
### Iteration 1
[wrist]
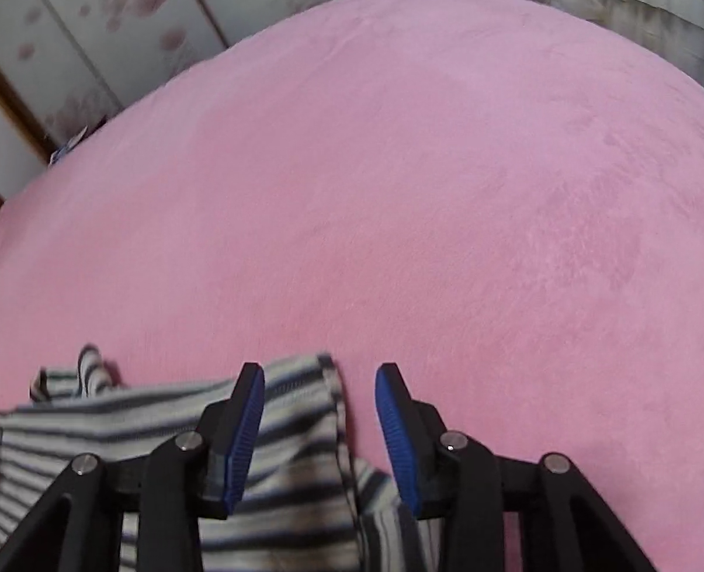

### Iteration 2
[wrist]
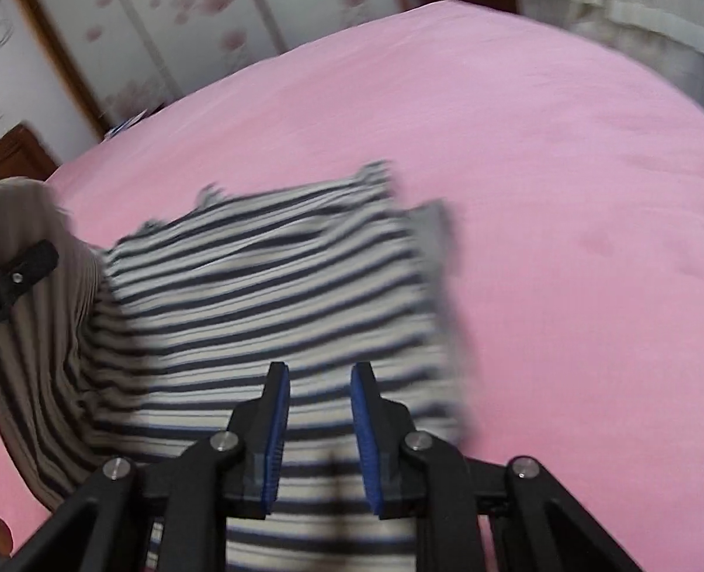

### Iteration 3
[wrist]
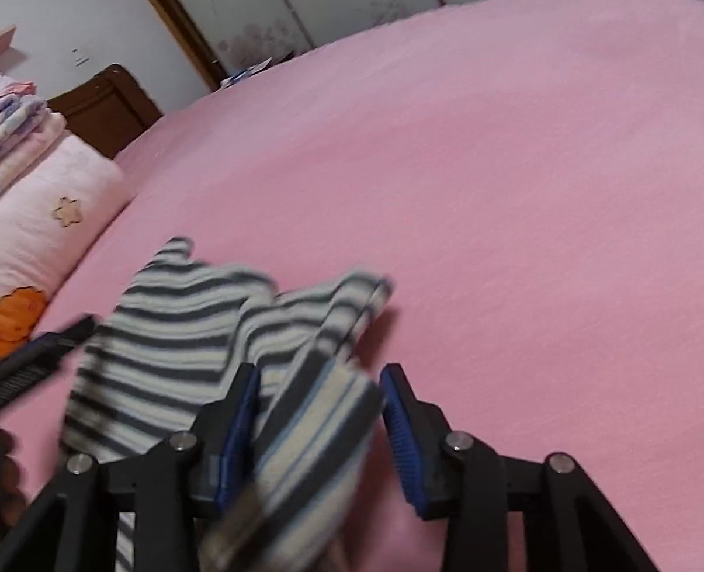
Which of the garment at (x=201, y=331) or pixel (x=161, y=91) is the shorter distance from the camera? garment at (x=201, y=331)
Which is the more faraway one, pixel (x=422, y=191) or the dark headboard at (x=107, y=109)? dark headboard at (x=107, y=109)
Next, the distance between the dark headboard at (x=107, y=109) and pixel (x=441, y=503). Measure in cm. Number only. 162.4
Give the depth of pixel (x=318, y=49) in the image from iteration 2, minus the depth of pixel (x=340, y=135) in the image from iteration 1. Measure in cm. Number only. 60.0
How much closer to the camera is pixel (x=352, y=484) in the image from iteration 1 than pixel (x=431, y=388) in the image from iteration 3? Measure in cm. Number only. 2.3
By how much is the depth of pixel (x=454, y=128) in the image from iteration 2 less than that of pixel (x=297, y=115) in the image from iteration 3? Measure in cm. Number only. 20.1
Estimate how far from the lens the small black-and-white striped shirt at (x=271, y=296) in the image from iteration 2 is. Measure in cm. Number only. 24.0
